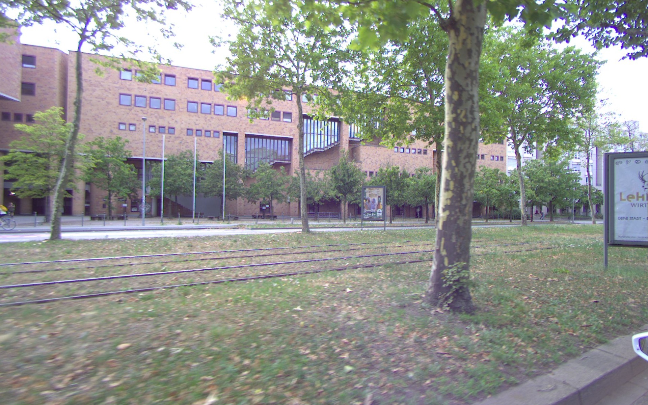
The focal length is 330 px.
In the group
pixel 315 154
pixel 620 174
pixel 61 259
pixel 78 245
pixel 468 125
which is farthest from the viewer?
pixel 315 154

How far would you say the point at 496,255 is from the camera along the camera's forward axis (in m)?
9.19

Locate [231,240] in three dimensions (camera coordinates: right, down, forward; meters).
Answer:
(-3.66, 1.32, 12.83)

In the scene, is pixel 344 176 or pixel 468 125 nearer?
pixel 468 125

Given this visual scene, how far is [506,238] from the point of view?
15703 millimetres

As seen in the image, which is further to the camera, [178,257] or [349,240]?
[349,240]

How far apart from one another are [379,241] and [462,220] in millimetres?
9993

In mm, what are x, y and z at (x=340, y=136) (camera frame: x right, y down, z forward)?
(2313, -10897, 55469)

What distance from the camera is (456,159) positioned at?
3958 mm

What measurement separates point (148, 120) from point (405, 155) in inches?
1610

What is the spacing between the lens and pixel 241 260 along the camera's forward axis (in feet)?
28.1

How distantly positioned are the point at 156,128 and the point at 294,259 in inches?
1775

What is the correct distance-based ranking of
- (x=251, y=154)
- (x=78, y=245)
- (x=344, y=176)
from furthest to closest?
(x=251, y=154) > (x=344, y=176) > (x=78, y=245)

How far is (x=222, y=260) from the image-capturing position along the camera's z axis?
27.3ft

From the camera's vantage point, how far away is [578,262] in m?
8.01

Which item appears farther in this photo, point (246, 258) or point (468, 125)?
point (246, 258)

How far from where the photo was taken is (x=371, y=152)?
56.9 metres

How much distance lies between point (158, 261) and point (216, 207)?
132 ft

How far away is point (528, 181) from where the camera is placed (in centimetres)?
4818

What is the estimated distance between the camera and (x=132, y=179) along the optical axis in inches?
1607

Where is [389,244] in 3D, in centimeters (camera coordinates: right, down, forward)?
(236, 143, 1247)

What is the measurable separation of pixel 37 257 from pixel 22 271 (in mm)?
2379

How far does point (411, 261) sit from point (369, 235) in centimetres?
757
